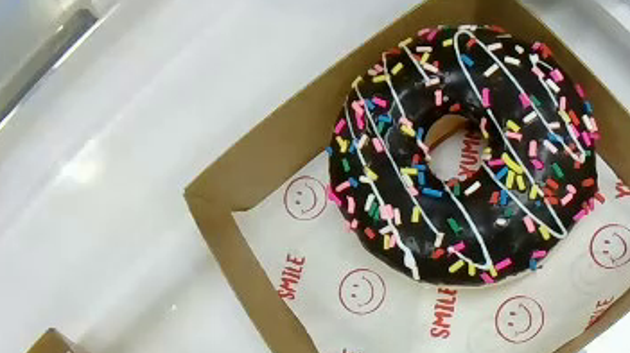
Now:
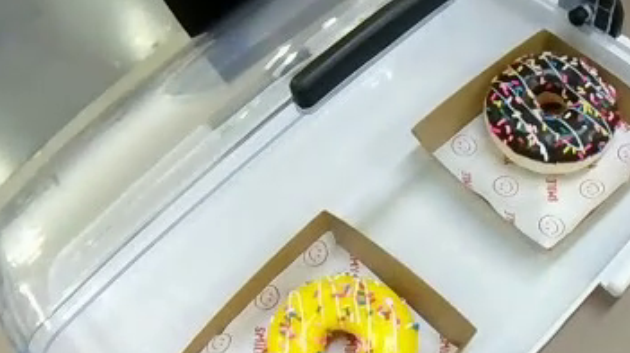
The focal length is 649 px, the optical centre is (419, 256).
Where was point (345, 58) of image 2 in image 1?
out of view
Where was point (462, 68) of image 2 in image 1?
[328, 38]
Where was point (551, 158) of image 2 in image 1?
[428, 277]
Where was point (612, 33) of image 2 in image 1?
out of view
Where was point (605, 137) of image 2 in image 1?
[548, 240]
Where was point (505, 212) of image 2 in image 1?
out of view
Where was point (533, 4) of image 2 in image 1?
out of view
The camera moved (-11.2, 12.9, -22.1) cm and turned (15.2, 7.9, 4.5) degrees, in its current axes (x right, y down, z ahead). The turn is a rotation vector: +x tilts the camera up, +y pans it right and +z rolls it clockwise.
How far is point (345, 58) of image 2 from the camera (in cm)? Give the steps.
Match in image 1: out of view, so can't triangulate
Estimated depth ≈ 26.2 cm
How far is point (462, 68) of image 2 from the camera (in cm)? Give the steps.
Match in image 1: (328, 38)
Lens distortion: too large to triangulate
Estimated depth ≈ 48.8 cm
